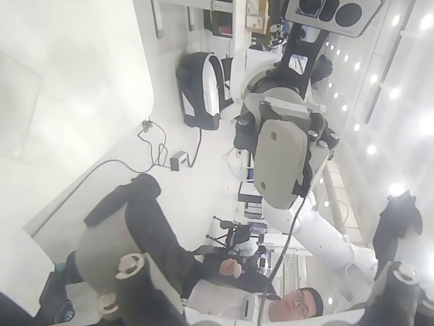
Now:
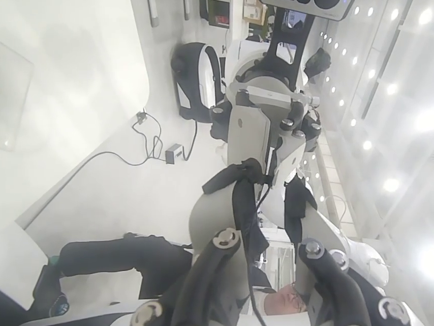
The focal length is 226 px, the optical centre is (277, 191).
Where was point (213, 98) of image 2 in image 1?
[217, 106]
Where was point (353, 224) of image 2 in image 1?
[358, 229]
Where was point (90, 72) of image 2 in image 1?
[96, 83]
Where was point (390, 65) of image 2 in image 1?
[392, 70]
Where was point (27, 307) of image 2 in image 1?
[33, 314]
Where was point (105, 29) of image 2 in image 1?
[111, 42]
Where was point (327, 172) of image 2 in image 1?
[331, 177]
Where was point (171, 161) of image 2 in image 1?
[176, 168]
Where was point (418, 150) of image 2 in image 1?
[423, 153]
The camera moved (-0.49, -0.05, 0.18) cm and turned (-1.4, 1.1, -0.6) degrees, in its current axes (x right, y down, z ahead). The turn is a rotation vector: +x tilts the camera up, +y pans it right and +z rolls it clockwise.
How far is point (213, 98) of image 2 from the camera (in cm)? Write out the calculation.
Same point in image 1: (217, 106)
Lens distortion: small
Without the rotation = (217, 106) rotated by (1.4, -1.1, 0.6) degrees = (213, 99)
Disparity in y = 99 − 98 = 1 px, too small to triangulate
Depth by eye ≈ 236.4 cm
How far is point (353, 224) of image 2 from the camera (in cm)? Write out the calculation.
Same point in image 1: (358, 229)
Lens distortion: small
Without the rotation = (358, 229) rotated by (1.4, -1.1, 0.6) degrees = (352, 224)
Disparity in x = 352 − 353 = -1 px, too small to triangulate
Depth by eye ≈ 545.7 cm
